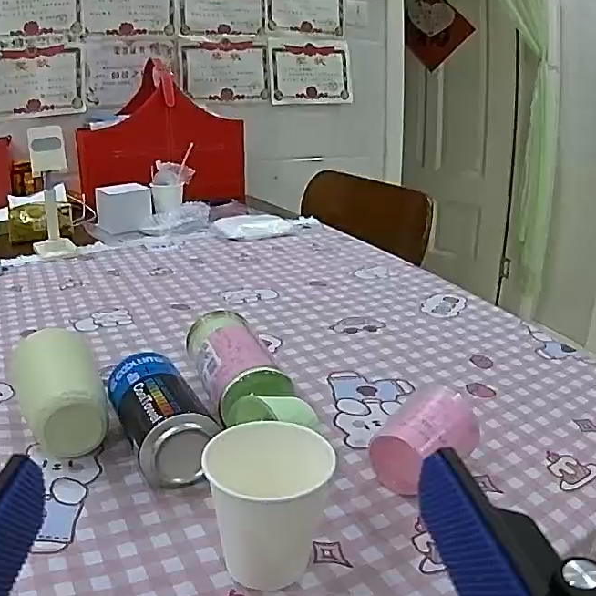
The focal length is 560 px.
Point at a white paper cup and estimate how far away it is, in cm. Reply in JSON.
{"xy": [267, 471], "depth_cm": 32.0}
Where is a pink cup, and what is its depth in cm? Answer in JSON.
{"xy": [439, 417], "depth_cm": 38.3}
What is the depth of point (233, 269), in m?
0.892
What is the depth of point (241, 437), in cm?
32.7
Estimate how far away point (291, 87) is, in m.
1.600
